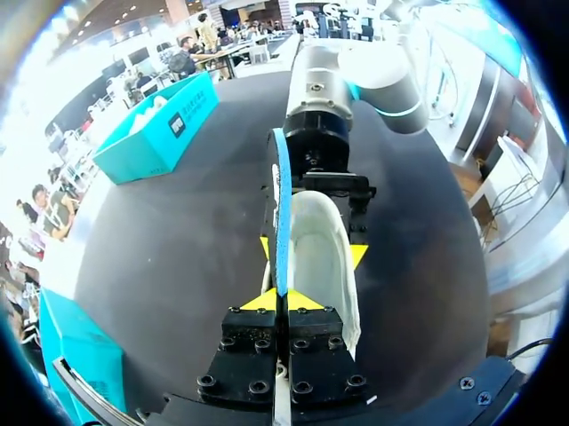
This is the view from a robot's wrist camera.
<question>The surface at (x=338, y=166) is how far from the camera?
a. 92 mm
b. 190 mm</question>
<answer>b</answer>
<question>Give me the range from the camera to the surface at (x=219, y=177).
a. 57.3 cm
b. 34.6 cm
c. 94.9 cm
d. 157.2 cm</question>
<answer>b</answer>
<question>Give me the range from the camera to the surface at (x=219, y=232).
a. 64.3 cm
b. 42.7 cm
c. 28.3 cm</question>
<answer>c</answer>
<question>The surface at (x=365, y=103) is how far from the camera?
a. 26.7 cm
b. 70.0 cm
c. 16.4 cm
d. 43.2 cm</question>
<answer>d</answer>
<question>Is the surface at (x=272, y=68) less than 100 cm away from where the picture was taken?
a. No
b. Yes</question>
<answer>a</answer>
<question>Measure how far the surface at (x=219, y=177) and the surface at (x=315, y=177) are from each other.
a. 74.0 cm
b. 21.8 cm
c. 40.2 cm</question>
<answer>b</answer>
